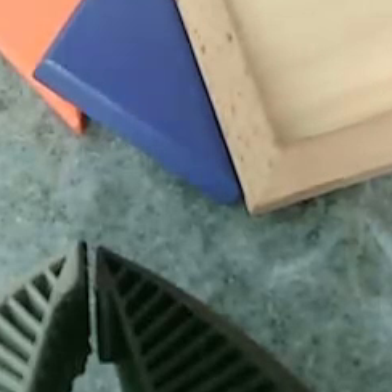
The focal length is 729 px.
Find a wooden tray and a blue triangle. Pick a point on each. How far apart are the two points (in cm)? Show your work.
Wooden tray: pixel (212, 60), depth ≈ 13.3 cm
Blue triangle: pixel (134, 52), depth ≈ 13.5 cm
Difference in the image plane ≈ 1.5 cm
Depth difference = 13.5 - 13.3 = 0.2 cm
Total distance = sqrt(difference in the image plane^2 + depth difference^2) = sqrt(1.5^2 + 0.2^2) = 1.5 cm
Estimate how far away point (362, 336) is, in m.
0.133
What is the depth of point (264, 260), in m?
0.135
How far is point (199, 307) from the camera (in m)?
0.108
